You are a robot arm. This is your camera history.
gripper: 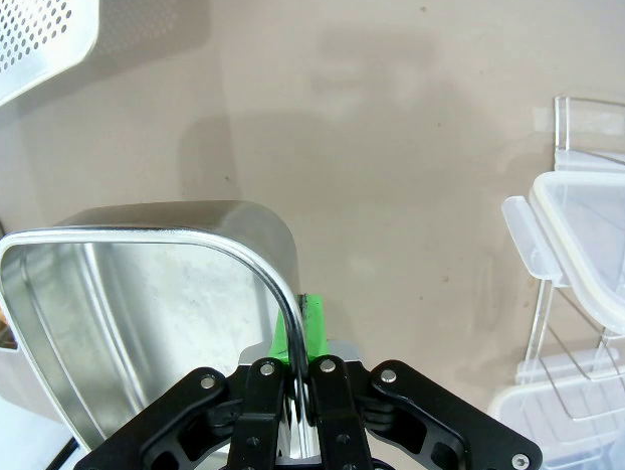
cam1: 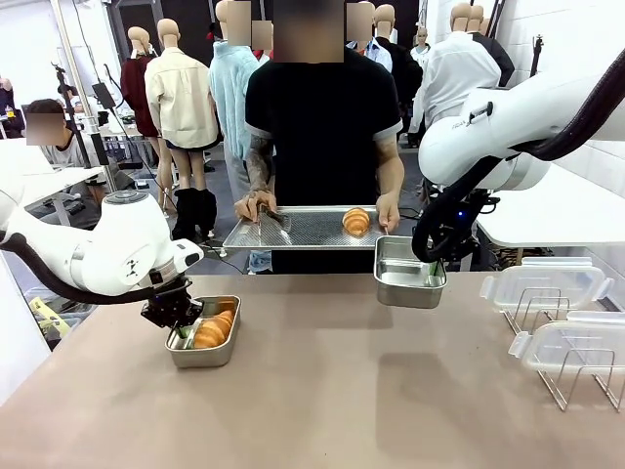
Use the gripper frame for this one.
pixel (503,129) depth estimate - 237 millimeters.
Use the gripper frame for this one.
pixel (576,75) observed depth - 214 millimeters.
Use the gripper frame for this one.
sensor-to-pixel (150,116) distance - 272 millimeters.
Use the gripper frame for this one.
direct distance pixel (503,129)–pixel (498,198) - 53 millimeters.
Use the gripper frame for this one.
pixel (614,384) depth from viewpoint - 277 millimeters.
